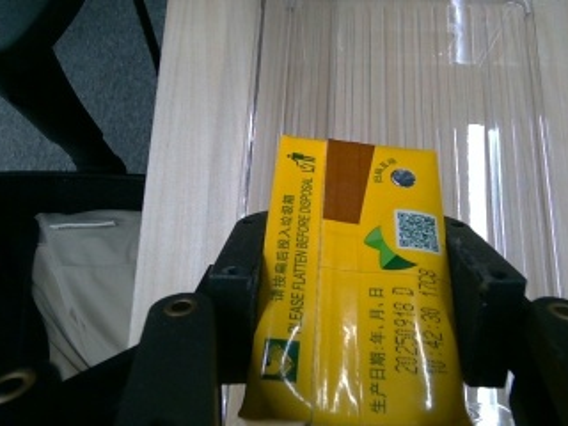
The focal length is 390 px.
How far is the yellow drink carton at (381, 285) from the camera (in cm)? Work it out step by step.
Actual span ≈ 3.4 cm
Edge pixels: (262, 277), (450, 291)
Apparent span = sqrt((450 - 262)^2 + (291 - 277)^2) = 189 px
Distance = focal length * actual span / apparent span = 390 * 3.4 / 189 = 7.0 cm
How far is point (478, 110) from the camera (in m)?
0.228
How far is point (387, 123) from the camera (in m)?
0.228
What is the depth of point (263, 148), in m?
0.225
